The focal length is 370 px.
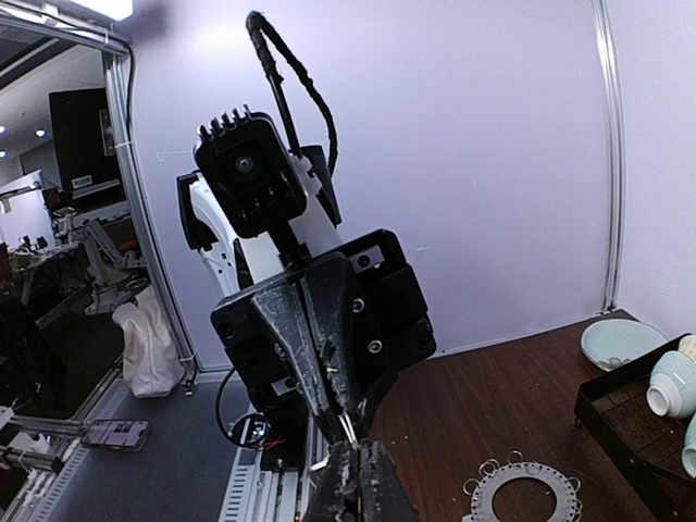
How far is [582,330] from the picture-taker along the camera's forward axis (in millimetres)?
685

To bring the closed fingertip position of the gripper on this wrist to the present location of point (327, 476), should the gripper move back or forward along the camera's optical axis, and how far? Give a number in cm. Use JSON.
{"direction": "back", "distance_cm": 2.0}

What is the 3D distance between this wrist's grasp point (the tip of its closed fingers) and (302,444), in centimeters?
50.8

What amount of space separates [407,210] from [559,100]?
398mm

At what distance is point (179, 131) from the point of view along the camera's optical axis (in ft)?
2.02

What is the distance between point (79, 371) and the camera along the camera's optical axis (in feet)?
6.76

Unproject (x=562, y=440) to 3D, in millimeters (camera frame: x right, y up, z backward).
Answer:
(311, -272, -440)

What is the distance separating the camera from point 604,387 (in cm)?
46.4

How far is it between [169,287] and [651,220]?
3.387ft

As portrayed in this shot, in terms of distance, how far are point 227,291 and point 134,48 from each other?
1.716ft

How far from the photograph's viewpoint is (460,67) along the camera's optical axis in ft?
1.98

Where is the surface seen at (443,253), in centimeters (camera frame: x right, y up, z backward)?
(17.9, 0.7, -72.1)

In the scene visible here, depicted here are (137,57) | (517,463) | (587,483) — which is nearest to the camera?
(587,483)

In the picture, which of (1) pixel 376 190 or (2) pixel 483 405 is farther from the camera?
(1) pixel 376 190

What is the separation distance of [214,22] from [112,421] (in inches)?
31.87

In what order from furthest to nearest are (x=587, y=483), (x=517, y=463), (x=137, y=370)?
(x=137, y=370) → (x=517, y=463) → (x=587, y=483)

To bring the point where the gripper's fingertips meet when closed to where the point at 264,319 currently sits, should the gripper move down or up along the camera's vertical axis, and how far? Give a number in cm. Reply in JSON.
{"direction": "up", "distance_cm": 3.0}

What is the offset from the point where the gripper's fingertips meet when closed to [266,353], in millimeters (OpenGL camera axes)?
(-46, 5, -91)

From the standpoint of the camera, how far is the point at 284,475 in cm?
48.3

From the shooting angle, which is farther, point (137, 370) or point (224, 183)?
point (137, 370)

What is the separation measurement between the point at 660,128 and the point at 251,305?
77.9cm

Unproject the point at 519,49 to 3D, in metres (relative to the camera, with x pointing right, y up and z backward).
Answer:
(0.323, 0.405, -0.589)

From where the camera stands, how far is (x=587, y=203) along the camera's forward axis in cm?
69.9

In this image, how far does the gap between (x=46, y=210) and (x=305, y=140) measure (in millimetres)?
4036

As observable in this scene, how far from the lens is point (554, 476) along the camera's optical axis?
15.24 inches

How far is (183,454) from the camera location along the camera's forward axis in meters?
0.53

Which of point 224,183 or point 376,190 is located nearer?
point 224,183
